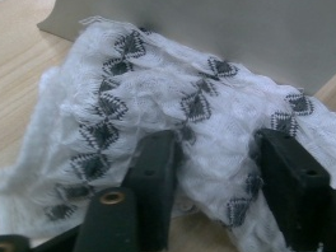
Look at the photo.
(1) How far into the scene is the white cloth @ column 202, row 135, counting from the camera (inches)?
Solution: 3.7 inches
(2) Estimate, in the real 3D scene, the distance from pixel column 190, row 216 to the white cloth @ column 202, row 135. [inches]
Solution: 1.8 inches
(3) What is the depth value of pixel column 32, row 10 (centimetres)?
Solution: 15.9 centimetres
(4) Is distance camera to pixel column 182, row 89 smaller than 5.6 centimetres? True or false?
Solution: false
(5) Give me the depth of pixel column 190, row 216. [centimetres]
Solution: 12.0 centimetres
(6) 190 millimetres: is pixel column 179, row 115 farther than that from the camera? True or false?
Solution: false
